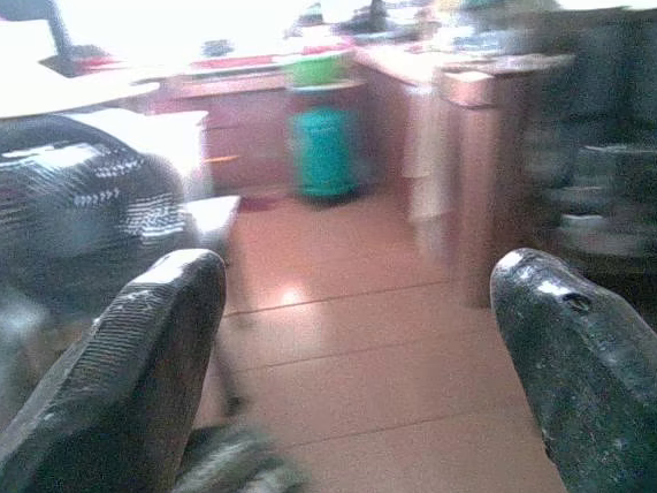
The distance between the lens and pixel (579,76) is 92.6 centimeters.
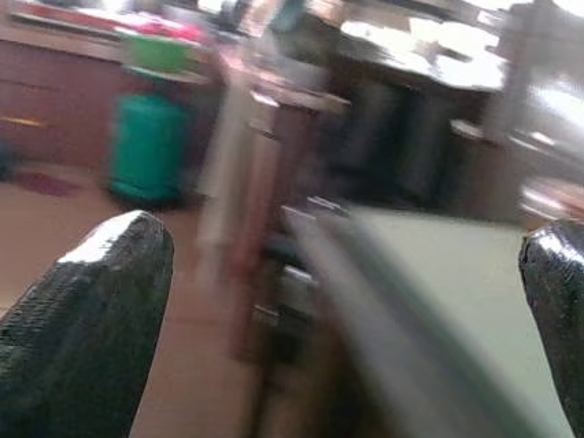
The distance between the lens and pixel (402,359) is 31.7 centimeters.
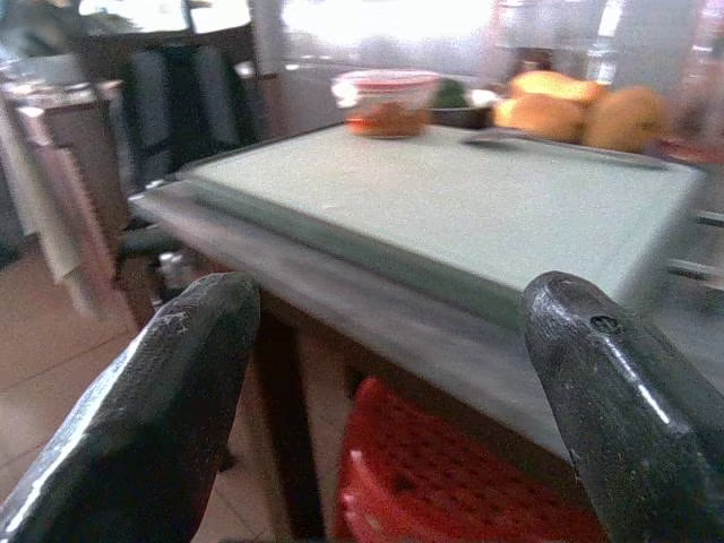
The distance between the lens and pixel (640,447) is 6.2 centimeters.
